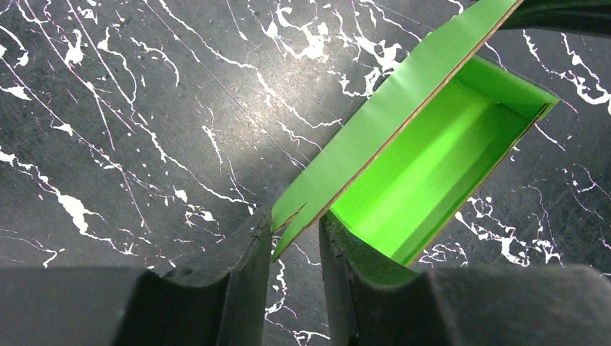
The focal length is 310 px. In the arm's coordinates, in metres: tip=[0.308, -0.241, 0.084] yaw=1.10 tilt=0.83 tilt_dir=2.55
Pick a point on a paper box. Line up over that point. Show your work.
Paper box: pixel (427, 137)
Where the gripper would land: (284, 196)
Error right in the picture: about 0.098 m
Error up in the picture: about 0.041 m
Picture right, in the arm's axes = (cos(yaw), sin(yaw)) = (cos(1.10), sin(1.10)) = (0.454, 0.891)
Picture up, in the arm's axes = (-sin(yaw), cos(yaw)) = (-0.891, 0.454)
Move = error right * picture right + error up * picture up = 0.098 * (0.454, 0.891) + 0.041 * (-0.891, 0.454) = (0.008, 0.106) m
Target = tip + move = (0.308, -0.241) + (0.008, 0.106) = (0.316, -0.135) m
Distance to move = sqrt(0.008^2 + 0.106^2) = 0.106 m
Lined up before the move (within 0.02 m)? 0.106 >= 0.02, so no
